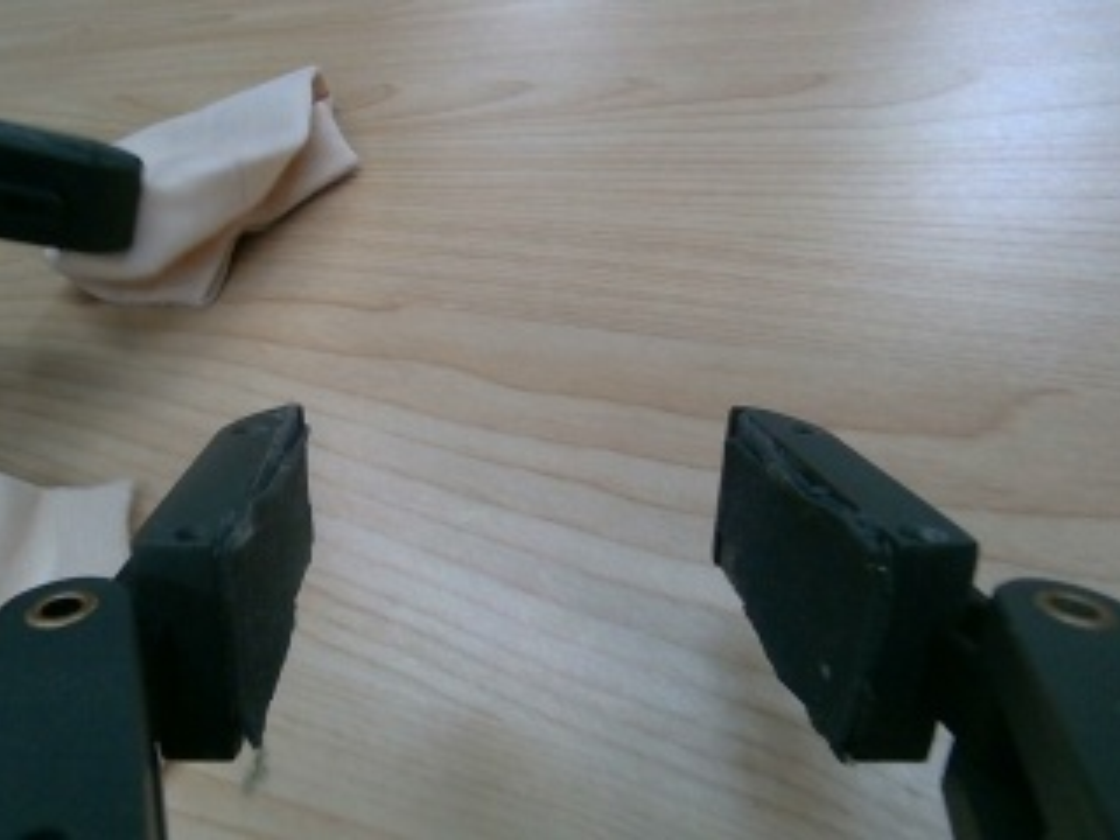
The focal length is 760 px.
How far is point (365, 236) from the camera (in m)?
0.215
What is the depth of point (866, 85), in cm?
19.3
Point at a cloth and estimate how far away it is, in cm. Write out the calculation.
Position in the image: (246, 155)
Edges: (91, 293), (319, 76)
Span in the image = √((319 − 91)² + (293 − 76)²) = 315 px
Real span ≈ 9.5 cm
Distance = focal length × real span ÷ span in the image = 760 × 9.5 ÷ 315 = 22.9 cm
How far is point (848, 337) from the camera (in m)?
0.151
